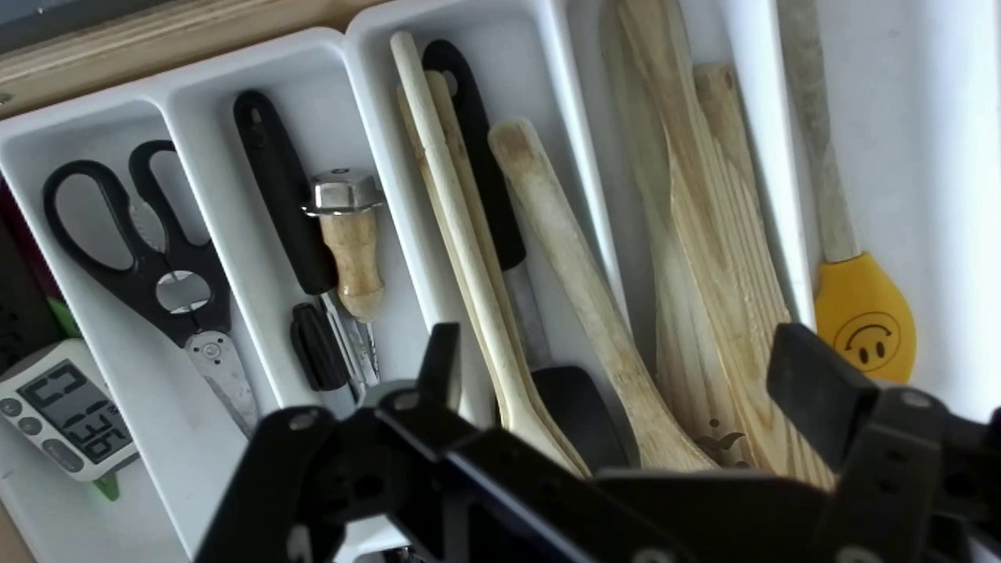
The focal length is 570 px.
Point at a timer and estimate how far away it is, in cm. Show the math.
Pixel: (57, 405)
Endpoints: (30, 354), (92, 480)
Size in pixels = sqrt((92 - 30)^2 + (480 - 354)^2) = 140 px
Physical size: about 8.6 cm
Depth = focal length * physical size / size in pixels = 570 * 8.6 / 140 = 35.0 cm
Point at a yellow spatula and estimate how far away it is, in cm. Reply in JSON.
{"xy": [863, 311], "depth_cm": 31.9}
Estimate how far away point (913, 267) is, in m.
0.320
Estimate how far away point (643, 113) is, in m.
0.292
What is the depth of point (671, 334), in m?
0.304
